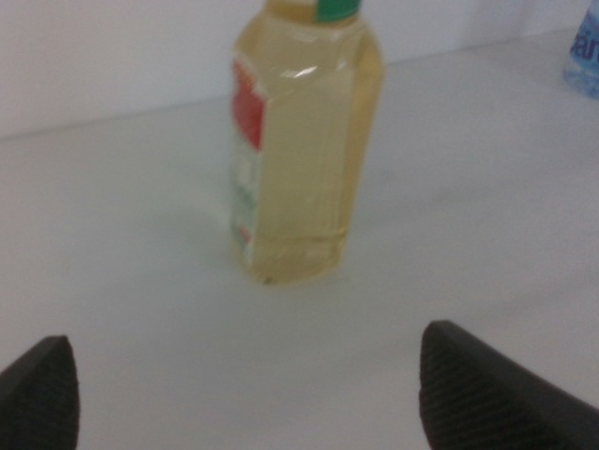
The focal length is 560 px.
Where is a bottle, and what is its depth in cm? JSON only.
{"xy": [306, 51], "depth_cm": 24.5}
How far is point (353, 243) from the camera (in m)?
0.36
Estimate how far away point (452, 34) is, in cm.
53.7
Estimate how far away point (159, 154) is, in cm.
43.9
